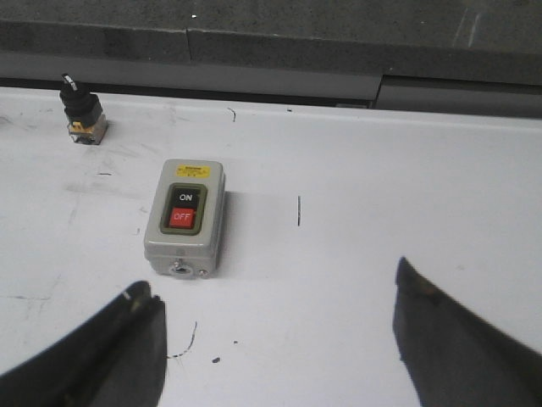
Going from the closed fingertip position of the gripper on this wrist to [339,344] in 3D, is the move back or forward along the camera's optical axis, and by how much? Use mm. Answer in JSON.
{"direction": "forward", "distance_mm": 219}

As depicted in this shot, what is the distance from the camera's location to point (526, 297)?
0.368 metres

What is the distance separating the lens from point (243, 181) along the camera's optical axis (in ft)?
1.447

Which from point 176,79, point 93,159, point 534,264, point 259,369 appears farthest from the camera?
point 176,79

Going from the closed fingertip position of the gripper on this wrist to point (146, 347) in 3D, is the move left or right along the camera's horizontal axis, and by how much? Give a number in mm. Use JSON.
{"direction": "left", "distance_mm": 33}

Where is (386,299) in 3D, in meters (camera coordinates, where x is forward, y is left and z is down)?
(0.362, -0.102, 0.091)

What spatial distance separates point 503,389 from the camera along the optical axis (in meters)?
0.065

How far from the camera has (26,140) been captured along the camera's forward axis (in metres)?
0.466

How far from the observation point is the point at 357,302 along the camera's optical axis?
1.179 ft

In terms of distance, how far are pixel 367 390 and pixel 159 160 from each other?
0.987 feet

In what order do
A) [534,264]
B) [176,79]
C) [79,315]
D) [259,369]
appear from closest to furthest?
[259,369] < [79,315] < [534,264] < [176,79]

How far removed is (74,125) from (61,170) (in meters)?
0.048

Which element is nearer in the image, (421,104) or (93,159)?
(93,159)

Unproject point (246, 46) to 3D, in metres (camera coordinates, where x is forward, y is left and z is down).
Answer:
(0.456, 0.024, -0.160)

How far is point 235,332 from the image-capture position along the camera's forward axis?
0.338 meters

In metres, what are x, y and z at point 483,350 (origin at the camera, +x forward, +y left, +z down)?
(0.075, -0.038, 0.028)

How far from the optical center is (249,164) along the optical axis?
0.457m

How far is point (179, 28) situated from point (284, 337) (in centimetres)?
33.0

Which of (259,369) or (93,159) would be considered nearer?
(259,369)

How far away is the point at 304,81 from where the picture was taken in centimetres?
50.5

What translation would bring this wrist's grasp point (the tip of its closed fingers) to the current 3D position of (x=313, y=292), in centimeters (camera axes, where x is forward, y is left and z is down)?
(24.7, -3.6, 5.4)

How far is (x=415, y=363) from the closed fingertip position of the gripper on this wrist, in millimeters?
37

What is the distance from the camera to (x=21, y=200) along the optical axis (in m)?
0.413

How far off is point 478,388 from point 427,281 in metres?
0.035

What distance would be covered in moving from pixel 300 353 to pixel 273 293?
2.12 inches

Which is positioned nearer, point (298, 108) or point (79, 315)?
point (79, 315)

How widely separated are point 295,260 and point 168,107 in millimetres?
256
